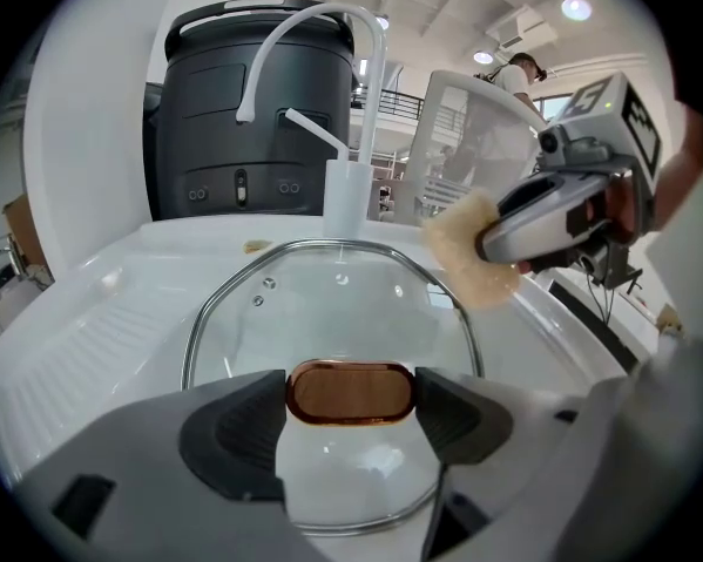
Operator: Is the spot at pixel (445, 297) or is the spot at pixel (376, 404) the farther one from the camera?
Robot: the spot at pixel (445, 297)
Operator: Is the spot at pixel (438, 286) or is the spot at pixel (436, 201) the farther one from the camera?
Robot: the spot at pixel (436, 201)
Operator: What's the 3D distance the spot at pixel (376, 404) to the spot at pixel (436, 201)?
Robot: 23.0 inches
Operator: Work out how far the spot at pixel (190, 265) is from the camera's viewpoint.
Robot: 8.0 inches
